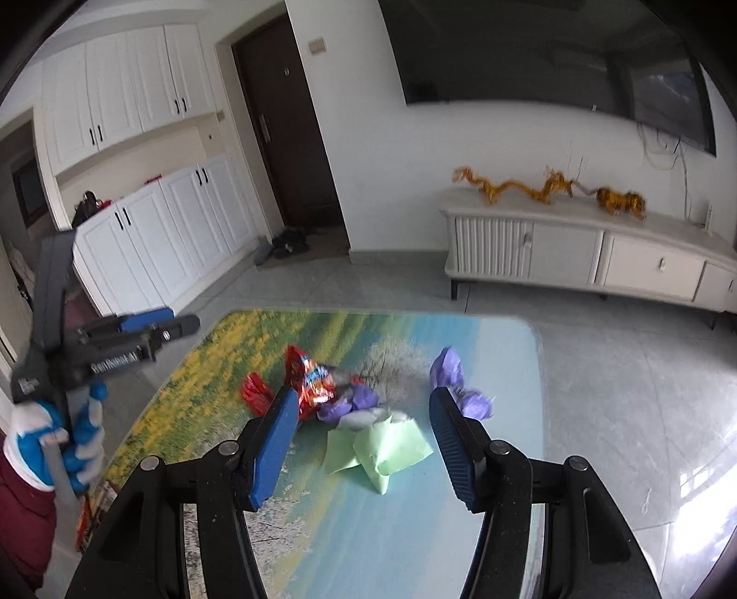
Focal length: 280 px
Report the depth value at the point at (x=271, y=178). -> 216 cm
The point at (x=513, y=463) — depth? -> 7 cm
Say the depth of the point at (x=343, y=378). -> 32 cm
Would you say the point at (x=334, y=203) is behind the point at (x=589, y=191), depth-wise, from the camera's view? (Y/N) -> Y
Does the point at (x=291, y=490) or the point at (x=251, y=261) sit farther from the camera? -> the point at (x=251, y=261)
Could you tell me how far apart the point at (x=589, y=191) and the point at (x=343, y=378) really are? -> 119 cm
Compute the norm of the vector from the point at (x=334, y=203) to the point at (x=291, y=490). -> 218 cm
